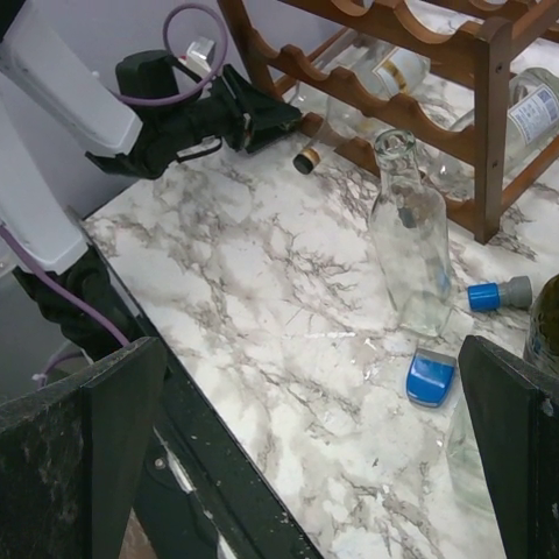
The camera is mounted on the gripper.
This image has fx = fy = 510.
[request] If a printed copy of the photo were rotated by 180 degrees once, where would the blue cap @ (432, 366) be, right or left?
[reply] Left
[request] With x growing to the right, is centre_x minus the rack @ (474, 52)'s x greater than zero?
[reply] No
